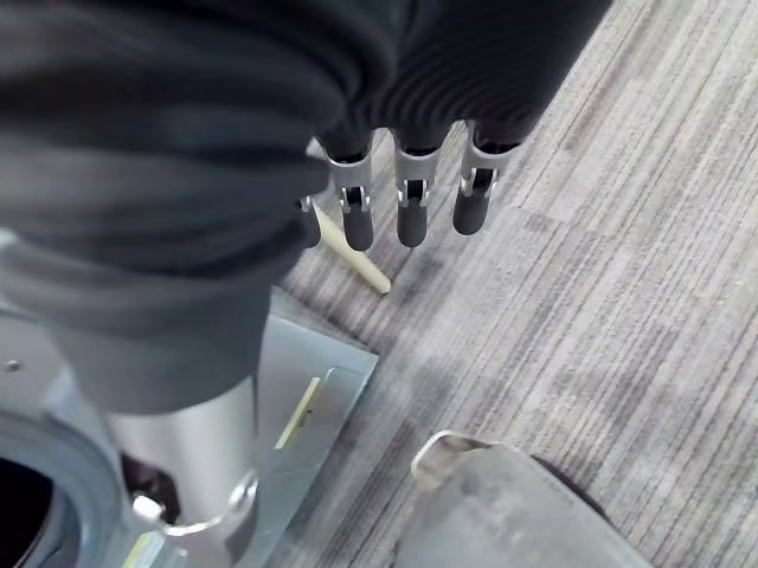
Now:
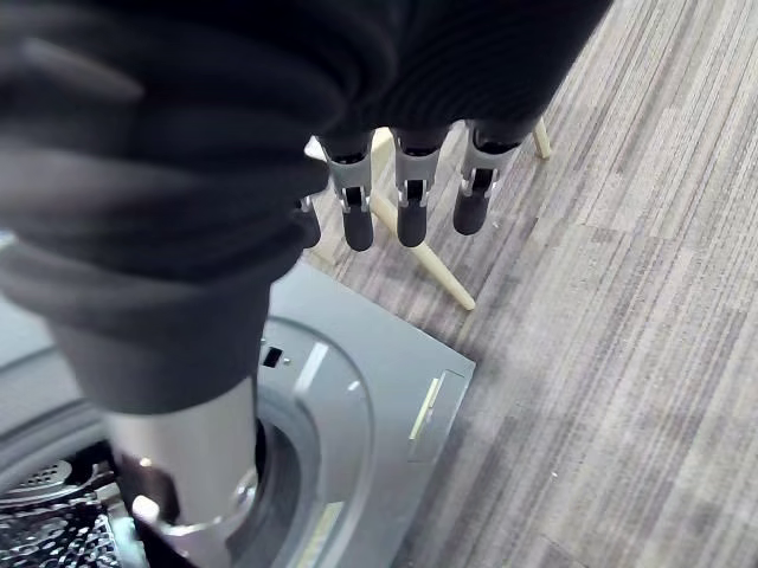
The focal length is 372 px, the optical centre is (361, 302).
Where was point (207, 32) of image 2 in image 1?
on the gripper
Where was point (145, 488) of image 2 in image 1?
on the gripper
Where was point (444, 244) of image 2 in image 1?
hidden
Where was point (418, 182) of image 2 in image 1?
on the gripper
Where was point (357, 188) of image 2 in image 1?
on the gripper
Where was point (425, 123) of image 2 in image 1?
on the gripper
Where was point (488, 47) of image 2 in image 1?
on the gripper
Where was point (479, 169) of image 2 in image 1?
on the gripper
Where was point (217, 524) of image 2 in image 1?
on the gripper
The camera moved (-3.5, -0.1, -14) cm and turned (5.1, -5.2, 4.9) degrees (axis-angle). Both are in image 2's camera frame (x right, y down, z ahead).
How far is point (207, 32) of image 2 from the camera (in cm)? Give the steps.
Match in image 1: it moves with the camera, so can't triangulate
Depth by eye: about 4.1 cm
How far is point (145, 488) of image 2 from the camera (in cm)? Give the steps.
Match in image 1: it moves with the camera, so can't triangulate
Depth by eye: about 7.3 cm
